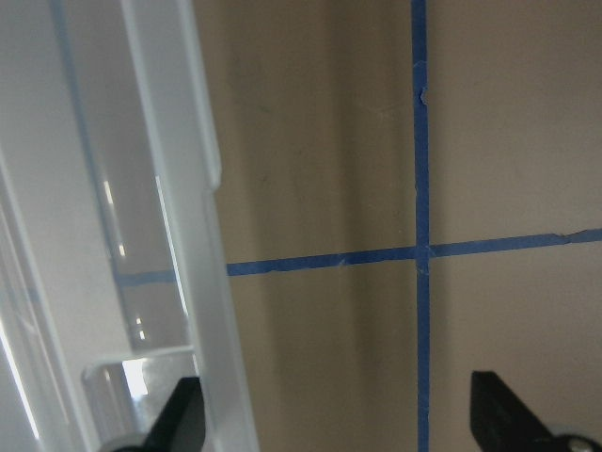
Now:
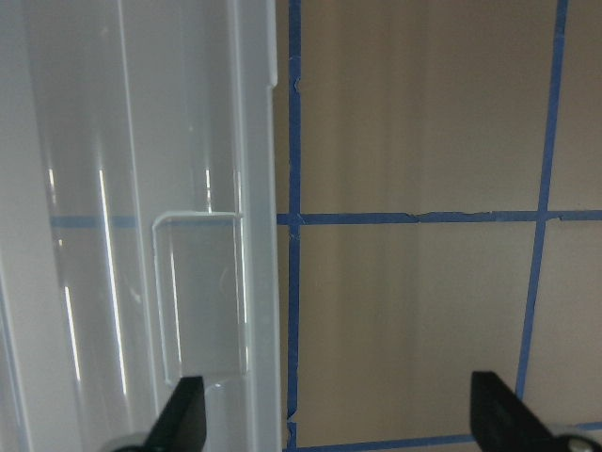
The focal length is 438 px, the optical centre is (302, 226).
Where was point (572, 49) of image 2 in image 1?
out of view
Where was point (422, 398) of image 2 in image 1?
hidden
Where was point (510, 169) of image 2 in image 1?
out of view
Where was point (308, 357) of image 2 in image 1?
[441, 401]
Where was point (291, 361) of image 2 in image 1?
[421, 406]
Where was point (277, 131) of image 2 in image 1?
[400, 153]
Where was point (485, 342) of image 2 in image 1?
out of view
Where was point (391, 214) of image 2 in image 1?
[537, 236]
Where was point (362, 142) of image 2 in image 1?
[502, 156]
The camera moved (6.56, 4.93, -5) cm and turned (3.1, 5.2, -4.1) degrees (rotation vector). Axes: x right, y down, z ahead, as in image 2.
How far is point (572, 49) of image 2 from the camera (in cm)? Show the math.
Match in image 1: out of view, so can't triangulate
Estimated depth ≈ 38.7 cm
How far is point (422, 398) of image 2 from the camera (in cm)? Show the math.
Match in image 1: hidden, so can't triangulate
Estimated depth ≈ 44.5 cm
